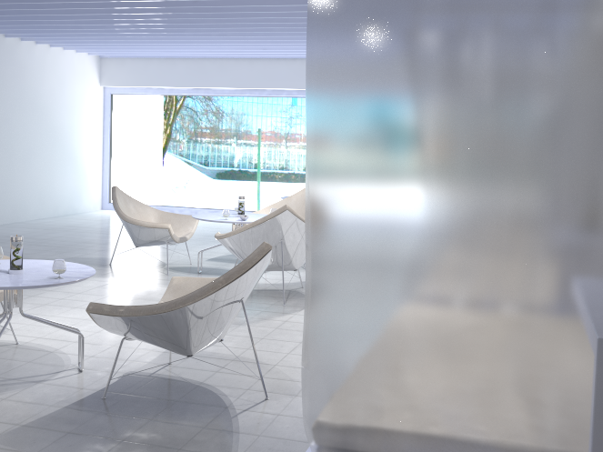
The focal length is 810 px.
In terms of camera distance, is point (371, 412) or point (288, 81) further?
point (288, 81)

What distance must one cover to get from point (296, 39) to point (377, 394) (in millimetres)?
7911

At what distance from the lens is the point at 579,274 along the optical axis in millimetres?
2126

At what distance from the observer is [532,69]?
2.09 meters

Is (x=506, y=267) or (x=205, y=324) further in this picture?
(x=205, y=324)

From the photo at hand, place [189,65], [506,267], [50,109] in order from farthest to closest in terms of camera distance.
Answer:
[189,65] > [50,109] > [506,267]

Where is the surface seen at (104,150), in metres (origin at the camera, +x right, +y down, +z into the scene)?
(-3.21, -1.23, 13.03)

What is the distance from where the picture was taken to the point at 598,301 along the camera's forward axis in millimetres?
2118

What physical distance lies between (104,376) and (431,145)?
2.61 meters

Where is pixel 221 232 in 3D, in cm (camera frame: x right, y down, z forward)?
(-105, 8, 1060)

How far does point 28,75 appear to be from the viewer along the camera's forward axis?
10.9 meters

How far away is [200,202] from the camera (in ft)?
47.4

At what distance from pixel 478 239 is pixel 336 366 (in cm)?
54

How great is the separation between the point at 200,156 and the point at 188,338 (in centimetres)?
1083

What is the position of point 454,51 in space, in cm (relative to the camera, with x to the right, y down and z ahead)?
(41, -47, 216)

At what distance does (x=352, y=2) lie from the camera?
218 centimetres

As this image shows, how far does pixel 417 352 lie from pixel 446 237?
0.32 meters

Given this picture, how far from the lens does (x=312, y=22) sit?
7.29ft

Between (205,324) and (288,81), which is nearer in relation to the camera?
(205,324)

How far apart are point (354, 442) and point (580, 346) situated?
0.66 m

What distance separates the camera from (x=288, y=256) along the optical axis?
630 cm

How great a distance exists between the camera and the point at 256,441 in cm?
337

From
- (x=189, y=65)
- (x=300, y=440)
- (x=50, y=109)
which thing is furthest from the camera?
(x=189, y=65)
